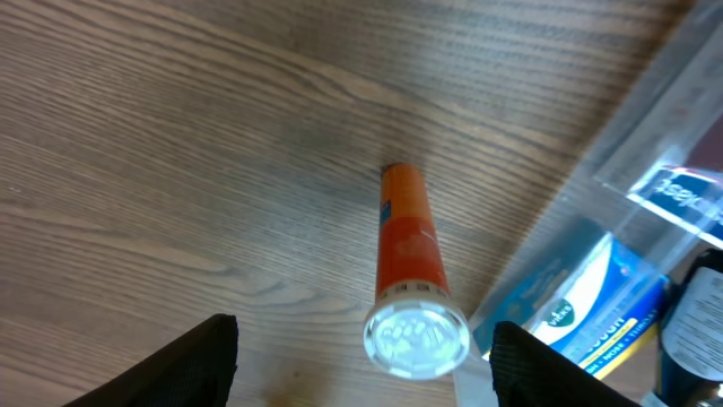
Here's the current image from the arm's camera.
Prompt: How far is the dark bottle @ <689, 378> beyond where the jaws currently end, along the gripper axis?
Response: 0.067 meters

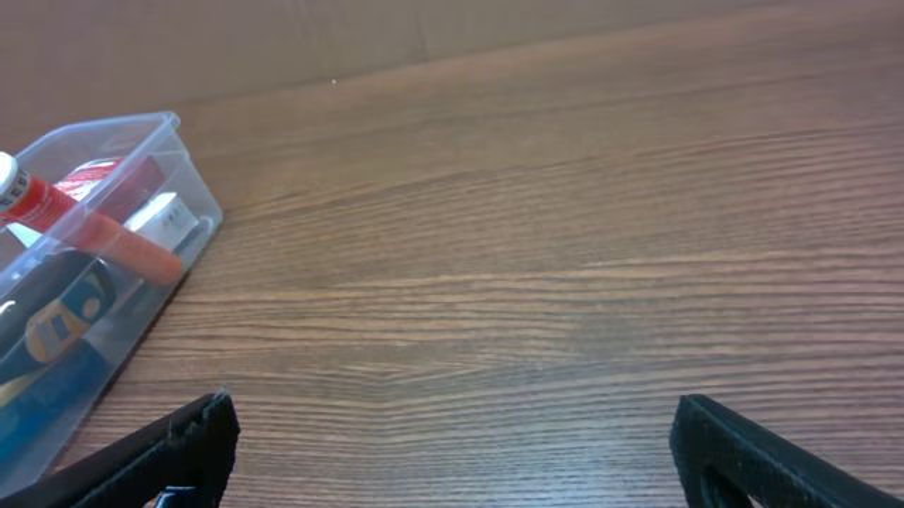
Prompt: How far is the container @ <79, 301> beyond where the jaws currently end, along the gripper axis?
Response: 0.173 meters

